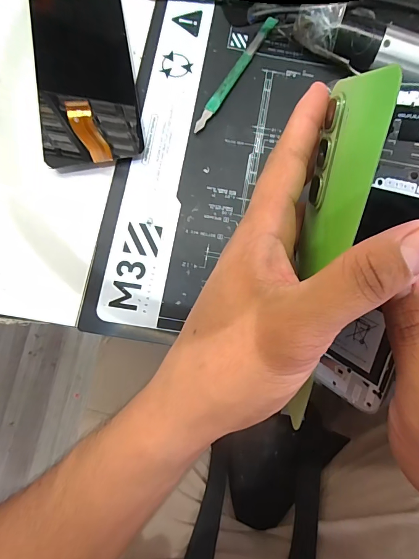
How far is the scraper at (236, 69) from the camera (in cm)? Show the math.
Endpoints: (273, 17), (194, 133)
Real span ≈ 11.0 cm
Span in the image = √((273 - 194)² + (133 - 17)²) = 140 px
Focal length ≈ 350 px
Depth = focal length × real span / span in the image = 350 × 11.0 / 140 = 27.5 cm
